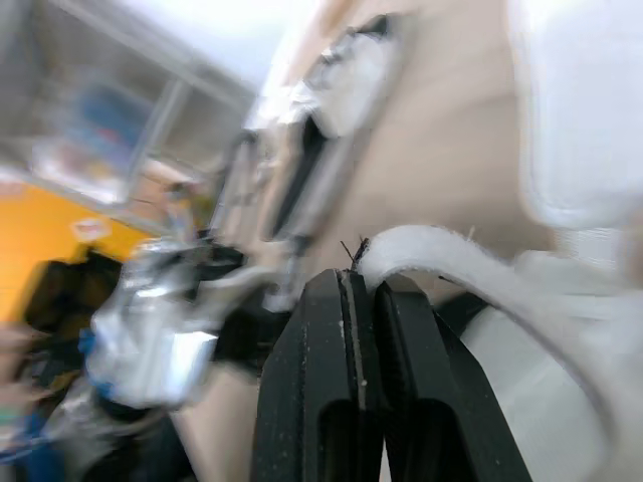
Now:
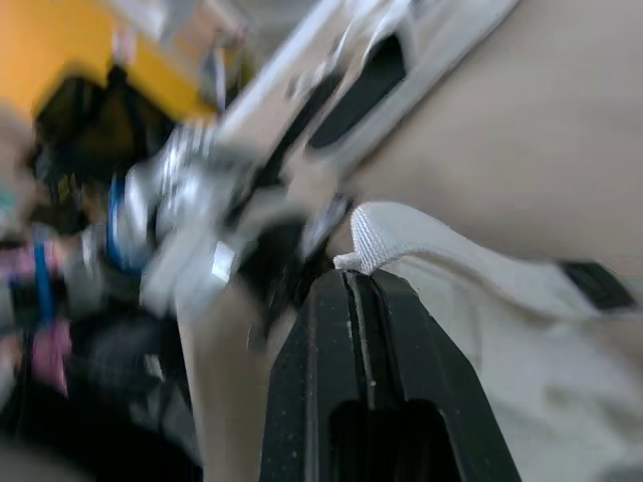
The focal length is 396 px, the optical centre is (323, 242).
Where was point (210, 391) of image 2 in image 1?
out of view
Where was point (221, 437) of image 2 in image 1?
out of view
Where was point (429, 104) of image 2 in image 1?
[359, 158]
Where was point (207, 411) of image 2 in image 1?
out of view
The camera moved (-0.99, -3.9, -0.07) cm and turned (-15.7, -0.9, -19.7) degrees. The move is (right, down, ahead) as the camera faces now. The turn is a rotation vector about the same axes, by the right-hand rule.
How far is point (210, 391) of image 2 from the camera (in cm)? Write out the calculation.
In image 1: out of view, so can't triangulate
Estimated depth ≈ 33.2 cm
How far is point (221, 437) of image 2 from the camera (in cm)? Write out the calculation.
In image 1: out of view, so can't triangulate
Estimated depth ≈ 28.7 cm
